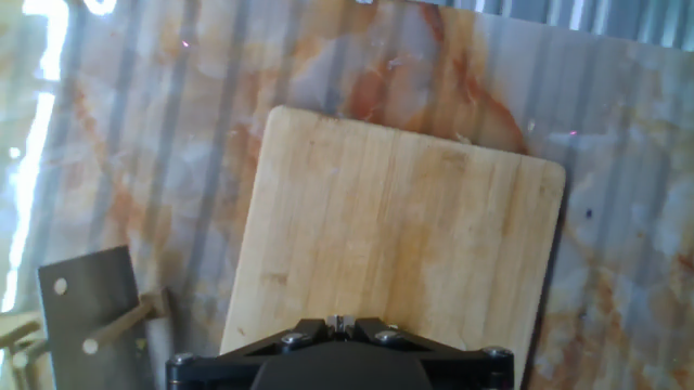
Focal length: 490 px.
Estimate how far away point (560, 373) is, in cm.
40.7
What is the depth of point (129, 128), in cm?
38.3
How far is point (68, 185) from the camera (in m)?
0.383
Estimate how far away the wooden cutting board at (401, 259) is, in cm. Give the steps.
Actual span ≈ 23.5 cm
Opposite edges: (246, 228), (541, 288)
Span in pixels = √((541 − 246)² + (288 − 228)²) = 301 px
Depth = focal length × actual span / span in pixels = 490 × 23.5 / 301 = 38.3 cm
